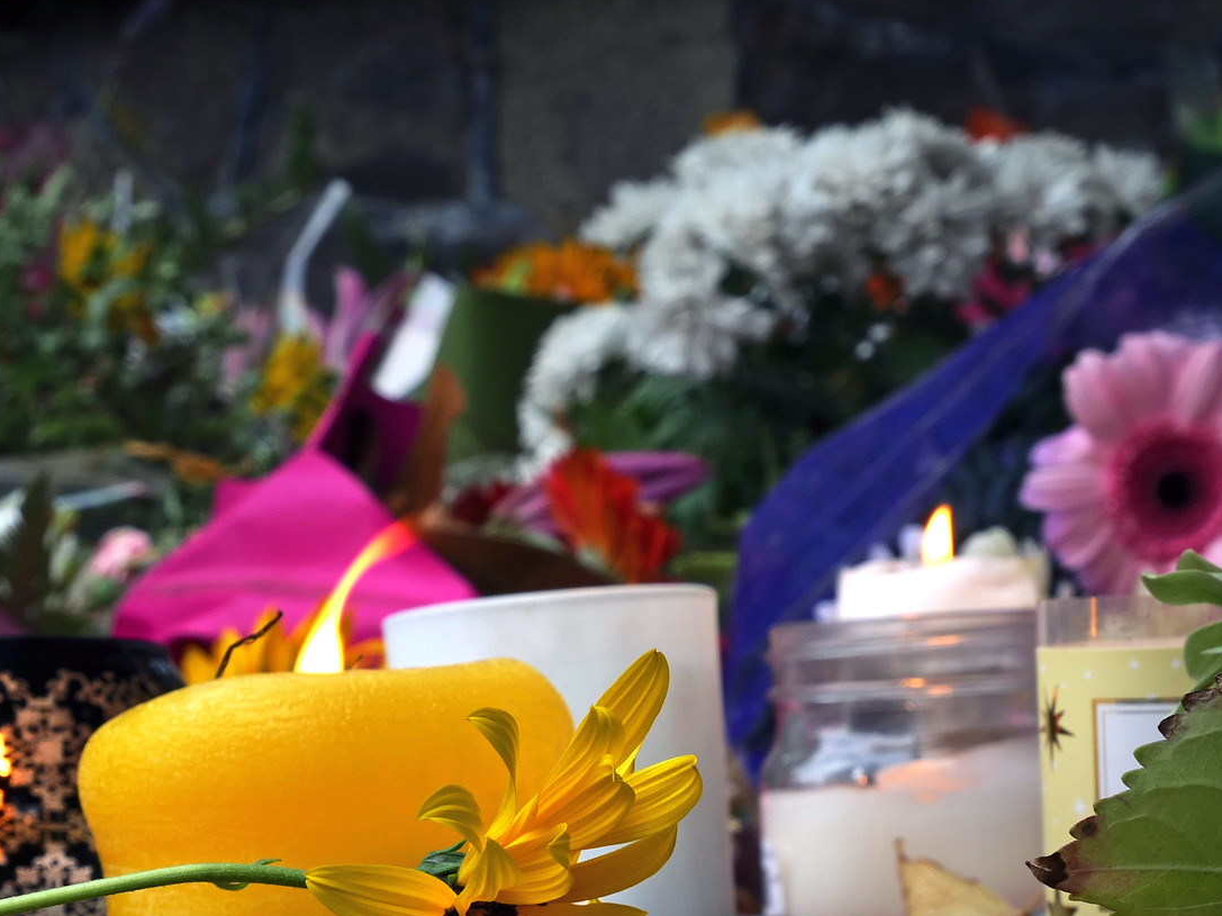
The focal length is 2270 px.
What is the longest measurement of the white ceramic candle holder seen at <581, 678>? -> Around 7.4 cm
Give me the range from the camera to the white ceramic candle holder seen at <581, 678>. -> Around 44.5 cm
